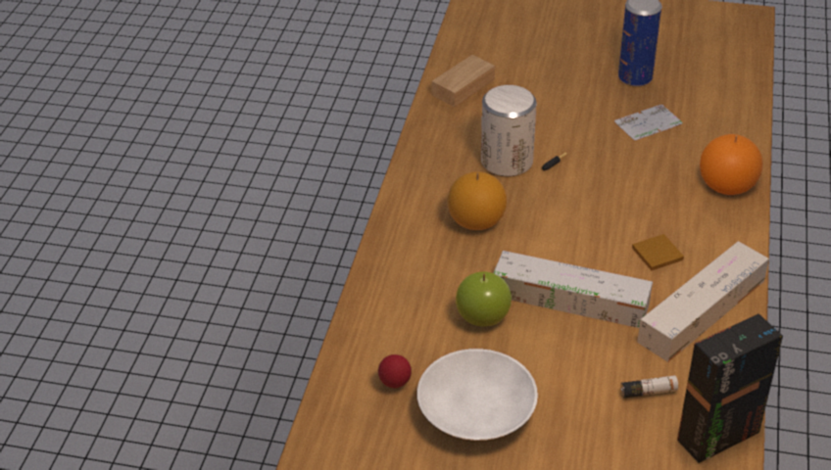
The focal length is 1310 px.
Quick one: depth of the box located at [575, 289]?
5.3 ft

Of the can located at [639, 41] and the ball located at [394, 371], which has the smaller depth?
the ball

Which is closer to where the photo was taken from, the spot at [145, 127] or the block located at [463, 80]?
the block located at [463, 80]

I'm wondering how far the spot at [145, 127] is from the can located at [639, 41].
5.6 ft

Report the depth value at the spot at [2, 29].
12.0 ft

